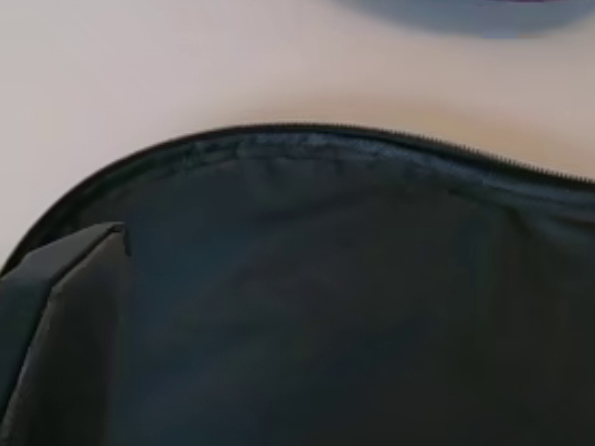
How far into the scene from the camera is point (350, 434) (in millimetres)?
224

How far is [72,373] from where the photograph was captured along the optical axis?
99 millimetres

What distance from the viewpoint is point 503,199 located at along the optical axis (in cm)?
27.6

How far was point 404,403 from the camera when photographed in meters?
0.229

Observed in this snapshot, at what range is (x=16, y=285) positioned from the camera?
100 mm

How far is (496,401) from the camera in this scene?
227 millimetres

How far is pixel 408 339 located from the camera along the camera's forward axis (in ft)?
0.797

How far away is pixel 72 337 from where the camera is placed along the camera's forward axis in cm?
10.0

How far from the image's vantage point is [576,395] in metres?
0.227
